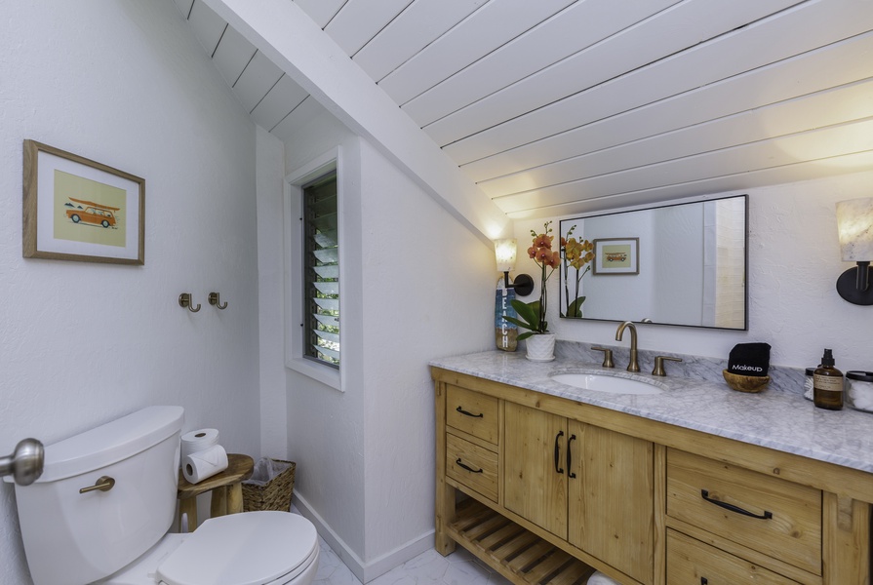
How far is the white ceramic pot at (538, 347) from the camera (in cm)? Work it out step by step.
Endpoints: (525, 346), (554, 346)
True size ≈ 13.5 cm
Apparent size = 554 - 525 = 29 px
Focal length ≈ 390 px
Distance from the camera = focal length × true size / apparent size = 390 × 13.5 / 29 = 181.6 cm
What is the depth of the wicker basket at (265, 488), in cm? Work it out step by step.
Endpoints: (242, 484), (294, 484)
True size ≈ 25.6 cm
Apparent size = 294 - 242 = 52 px
Distance from the camera = focal length × true size / apparent size = 390 × 25.6 / 52 = 192.0 cm
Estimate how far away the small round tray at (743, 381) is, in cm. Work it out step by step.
Endpoints: (722, 375), (769, 382)
True size ≈ 15.4 cm
Apparent size = √((769 - 722)² + (382 - 375)²) = 48 px
Distance from the camera = focal length × true size / apparent size = 390 × 15.4 / 48 = 125.1 cm
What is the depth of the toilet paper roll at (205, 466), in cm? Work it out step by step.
Endpoints: (183, 474), (226, 453)
True size ≈ 17.7 cm
Apparent size = √((226 - 183)² + (474 - 453)²) = 48 px
Distance from the camera = focal length × true size / apparent size = 390 × 17.7 / 48 = 143.8 cm
